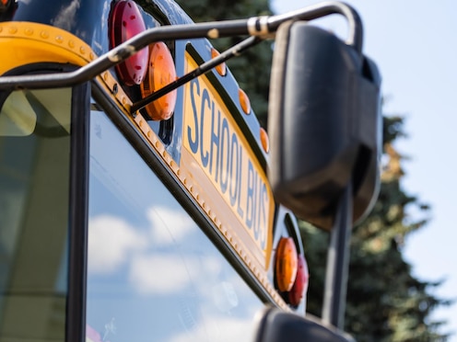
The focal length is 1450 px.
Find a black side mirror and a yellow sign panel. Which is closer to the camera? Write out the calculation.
Black side mirror: at (323, 124), depth: about 237.5 cm
Yellow sign panel: at (227, 165), depth: about 363.2 cm
Depths: 237.5 < 363.2
Answer: black side mirror
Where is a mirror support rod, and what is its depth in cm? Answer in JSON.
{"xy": [337, 261], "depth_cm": 235.5}
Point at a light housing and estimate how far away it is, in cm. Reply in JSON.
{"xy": [159, 81], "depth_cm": 306.1}
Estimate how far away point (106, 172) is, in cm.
290.2
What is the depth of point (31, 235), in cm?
276.9
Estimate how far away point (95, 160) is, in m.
2.858
